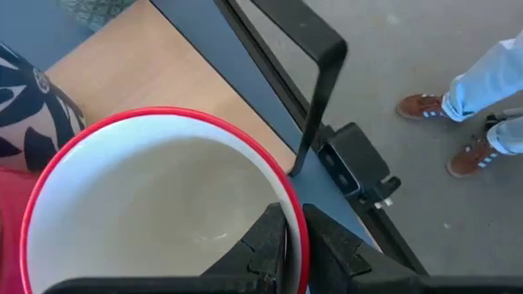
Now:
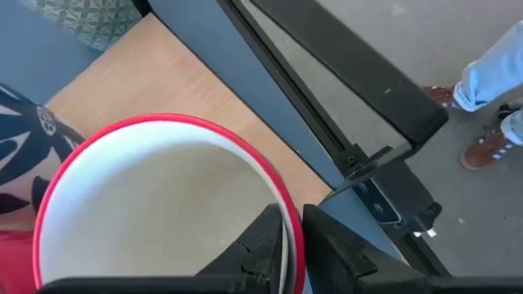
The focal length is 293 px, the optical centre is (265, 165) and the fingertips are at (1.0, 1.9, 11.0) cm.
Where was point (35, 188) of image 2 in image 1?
[27, 137]
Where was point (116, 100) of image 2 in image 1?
[109, 72]
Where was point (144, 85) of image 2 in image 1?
[136, 61]
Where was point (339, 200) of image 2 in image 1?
[310, 174]
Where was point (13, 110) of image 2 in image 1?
[12, 64]
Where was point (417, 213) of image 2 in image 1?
[374, 182]
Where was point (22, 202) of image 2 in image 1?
[15, 149]
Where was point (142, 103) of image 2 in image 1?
[137, 78]
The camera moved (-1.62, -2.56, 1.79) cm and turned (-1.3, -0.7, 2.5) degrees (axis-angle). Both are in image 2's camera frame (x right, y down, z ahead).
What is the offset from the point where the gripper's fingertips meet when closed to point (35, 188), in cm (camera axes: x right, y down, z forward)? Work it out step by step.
In image 1: (27, 137)
Lens distortion: small
Without the rotation = (27, 137) rotated by (1.3, 0.7, -2.5) degrees = (31, 141)
Parallax in y = 141 - 188 = -47 px
Pixels from centre = 141 - 165 = -24 px
Depth = (focal length * move down - pixels from centre * move ahead) / parallax = (293 * (-2.56) - (-24) * 1.79) / (-47) = (-750.08 - (-42.96)) / (-47) = -707.12 / (-47) = 15.0 cm
Right of the camera: about -12.0 cm
Down from the camera: about 1.2 cm
Offset = (right, down, depth) - fingertips = (-12.0, 1.2, 15.0) - (1.0, 1.9, 11.0) = (-13.0, -0.7, 4.0) cm
Would the fingertips close on that exact spot? no
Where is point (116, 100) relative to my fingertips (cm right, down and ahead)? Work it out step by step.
In image 1: (109, 72)
Lens distortion: small
Without the rotation = (109, 72) rotated by (1.3, 0.7, -2.5) degrees = (108, 72)
Parallax in y = 72 - 100 = -28 px
Pixels from centre = 72 - 165 = -93 px
Depth = (focal length * move down - pixels from centre * move ahead) / parallax = (293 * (-2.56) - (-93) * 1.79) / (-28) = (-750.08 - (-166.47)) / (-28) = -583.61 / (-28) = 20.8 cm
Right of the camera = (x - centre x) * depth / focal length = (116 - 265) * 20.8 / 293 = -10.6 cm
Down from the camera = (y - centre y) * depth / focal length = (100 - 165) * 20.8 / 293 = -4.6 cm
Offset = (right, down, depth) - fingertips = (-10.6, -4.6, 20.8) - (1.0, 1.9, 11.0) = (-11.6, -6.5, 9.8) cm
Would the fingertips close on that exact spot? no
